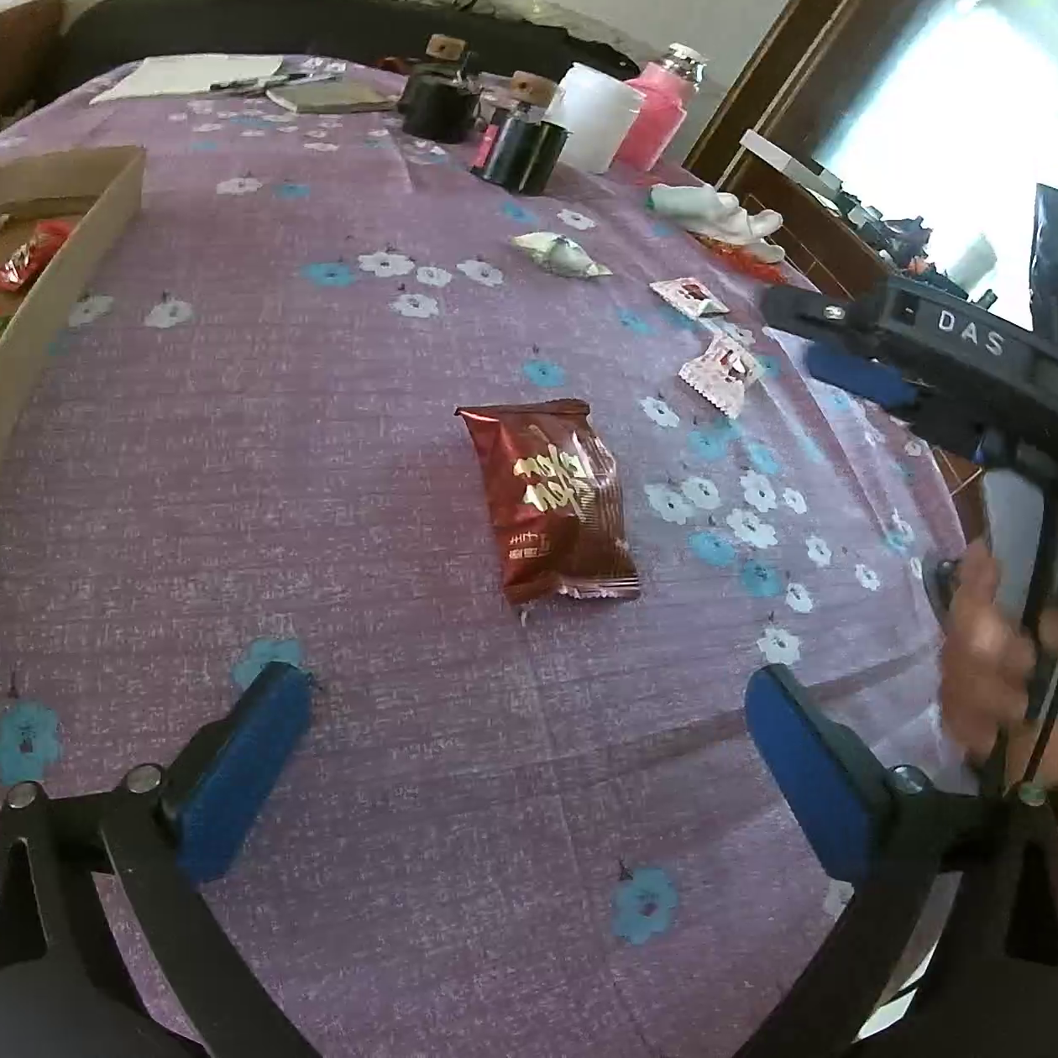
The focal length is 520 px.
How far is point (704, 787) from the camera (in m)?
0.135
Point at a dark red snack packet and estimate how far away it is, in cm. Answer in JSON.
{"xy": [554, 504], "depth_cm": 14.8}
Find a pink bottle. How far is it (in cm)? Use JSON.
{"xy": [657, 117], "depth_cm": 45.1}
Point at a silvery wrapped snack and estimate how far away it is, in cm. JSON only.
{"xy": [559, 254], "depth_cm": 26.1}
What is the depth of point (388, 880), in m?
0.092
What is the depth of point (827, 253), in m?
0.923
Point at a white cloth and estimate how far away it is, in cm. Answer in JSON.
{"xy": [720, 211], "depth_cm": 38.4}
